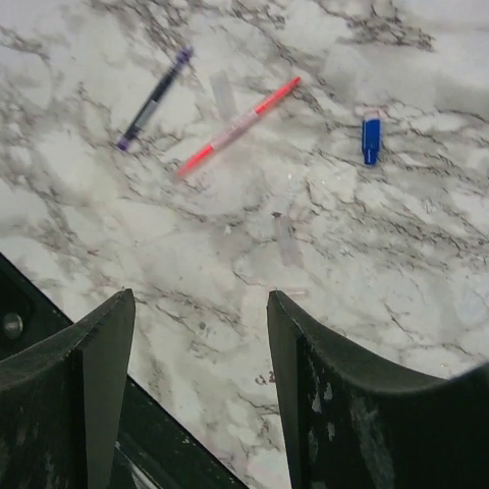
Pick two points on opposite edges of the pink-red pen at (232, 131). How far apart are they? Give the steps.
True size ≈ 13.6 cm
Edges: (179, 176), (298, 77)
Apparent size = sqrt((298 - 179)^2 + (176 - 77)^2) = 155 px
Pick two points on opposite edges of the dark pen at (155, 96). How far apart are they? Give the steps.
True size ≈ 11.8 cm
Edges: (121, 149), (189, 47)
Apparent size = sqrt((189 - 121)^2 + (149 - 47)^2) = 123 px
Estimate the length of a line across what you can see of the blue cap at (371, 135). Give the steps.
True size ≈ 3.5 cm
Edges: (371, 118), (371, 165)
Apparent size = 165 - 118 = 47 px
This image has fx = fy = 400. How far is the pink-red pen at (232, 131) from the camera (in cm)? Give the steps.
Depth = focal length * true size / apparent size = 400 * 13.6 / 155 = 35.1 cm
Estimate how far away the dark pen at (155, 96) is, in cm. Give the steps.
Depth = focal length * true size / apparent size = 400 * 11.8 / 123 = 38.4 cm
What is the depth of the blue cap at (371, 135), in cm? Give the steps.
Depth = focal length * true size / apparent size = 400 * 3.5 / 47 = 29.8 cm
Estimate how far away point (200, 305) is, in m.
0.366
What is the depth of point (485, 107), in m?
0.281
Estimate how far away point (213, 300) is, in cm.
36.1
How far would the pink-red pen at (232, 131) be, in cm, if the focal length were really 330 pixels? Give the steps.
Depth = focal length * true size / apparent size = 330 * 13.6 / 155 = 29.0 cm
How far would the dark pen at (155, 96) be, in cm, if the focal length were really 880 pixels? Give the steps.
Depth = focal length * true size / apparent size = 880 * 11.8 / 123 = 84.4 cm
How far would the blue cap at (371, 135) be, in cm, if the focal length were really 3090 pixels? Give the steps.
Depth = focal length * true size / apparent size = 3090 * 3.5 / 47 = 230.1 cm
